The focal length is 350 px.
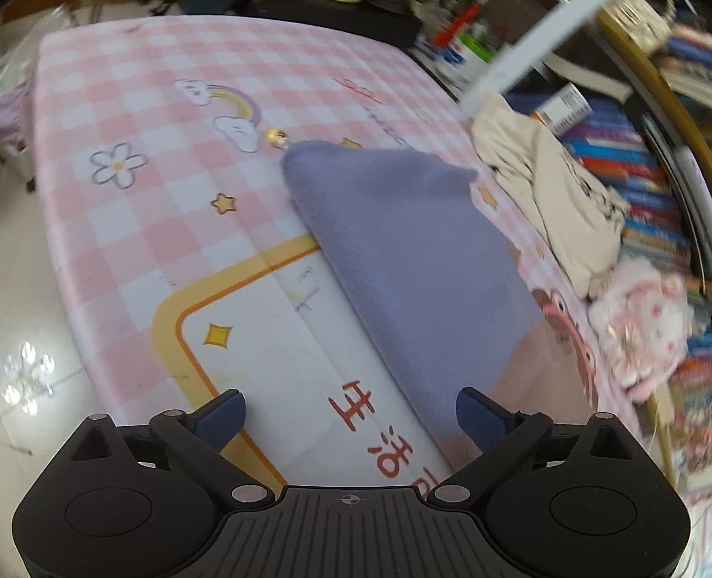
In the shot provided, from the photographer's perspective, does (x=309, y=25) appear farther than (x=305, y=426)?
Yes

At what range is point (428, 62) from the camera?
58.0cm

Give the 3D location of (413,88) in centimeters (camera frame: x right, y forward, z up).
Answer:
(8.4, 44.7, 29.7)

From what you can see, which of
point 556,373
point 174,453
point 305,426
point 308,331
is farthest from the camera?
point 556,373

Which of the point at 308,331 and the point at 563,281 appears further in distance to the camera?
the point at 563,281

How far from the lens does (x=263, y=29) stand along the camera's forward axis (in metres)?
0.325

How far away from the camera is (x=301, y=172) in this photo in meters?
0.192

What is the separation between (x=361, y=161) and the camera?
216 mm

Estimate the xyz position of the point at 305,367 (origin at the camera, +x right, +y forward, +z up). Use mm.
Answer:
(-26, 178, -41)

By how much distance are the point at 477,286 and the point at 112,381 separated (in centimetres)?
25.1

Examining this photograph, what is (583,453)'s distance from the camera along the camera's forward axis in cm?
6.4

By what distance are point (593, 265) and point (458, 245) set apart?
316mm

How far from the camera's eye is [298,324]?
0.615 ft

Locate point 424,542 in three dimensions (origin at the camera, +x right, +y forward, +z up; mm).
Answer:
(11, 45, -41)

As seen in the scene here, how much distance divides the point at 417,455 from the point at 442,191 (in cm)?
21.5

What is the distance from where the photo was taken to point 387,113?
360 mm

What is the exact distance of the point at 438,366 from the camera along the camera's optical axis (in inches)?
7.83

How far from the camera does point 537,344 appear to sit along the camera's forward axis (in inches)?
10.91

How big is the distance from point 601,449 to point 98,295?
0.208 metres

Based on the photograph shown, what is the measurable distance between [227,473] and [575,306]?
500mm

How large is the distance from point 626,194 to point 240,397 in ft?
2.078

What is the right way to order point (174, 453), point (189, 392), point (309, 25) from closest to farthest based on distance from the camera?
1. point (174, 453)
2. point (189, 392)
3. point (309, 25)

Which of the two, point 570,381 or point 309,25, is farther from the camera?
point 309,25
